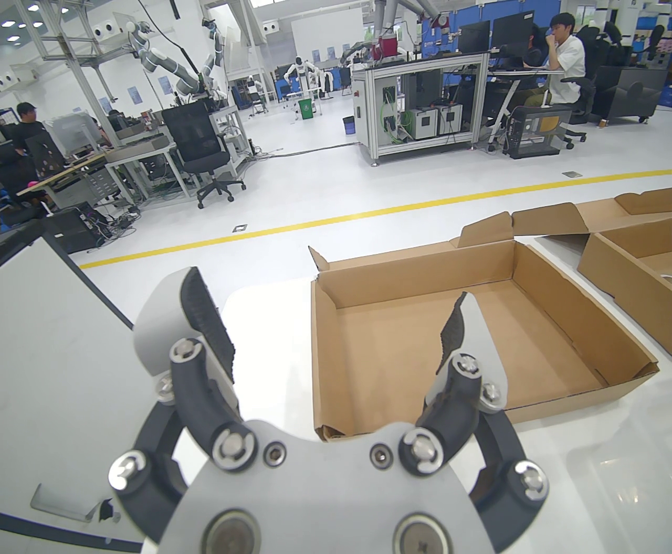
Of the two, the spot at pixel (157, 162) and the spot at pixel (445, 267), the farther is the spot at pixel (157, 162).
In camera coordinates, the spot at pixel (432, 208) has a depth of 2.02 m.
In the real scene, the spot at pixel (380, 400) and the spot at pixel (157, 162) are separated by 4.47 m, point to point.
